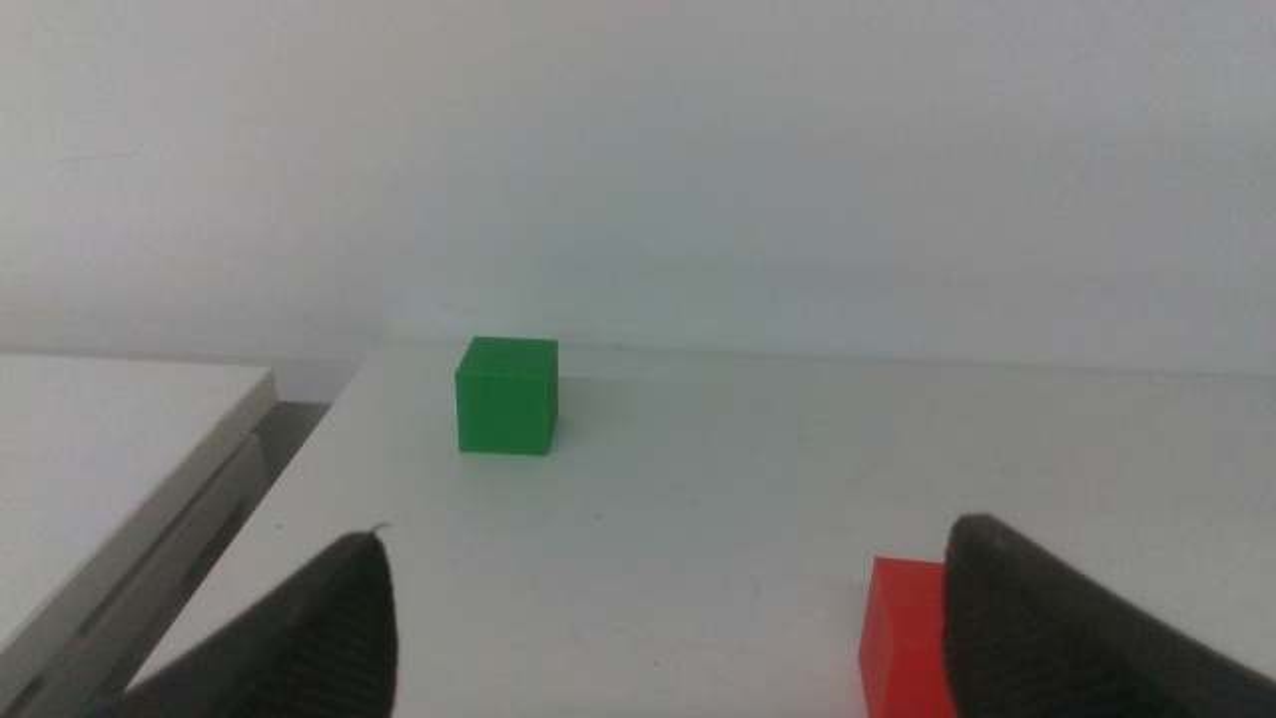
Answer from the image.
If a reach ended at the red cube at pixel (902, 641) instead of the green cube at pixel (507, 371), which way must the arm go to fix it, left or right?
=> Left.
From the camera's viewpoint, would 'go left of the red cube at pixel (902, 641)' be a good hint for finding the green cube at pixel (507, 371)?
=> Yes.
Suppose the lens is sharp at the distance of the red cube at pixel (902, 641). Is the green cube at pixel (507, 371) blurry from being in front of the focus or behind the focus?
=> Behind the focus.
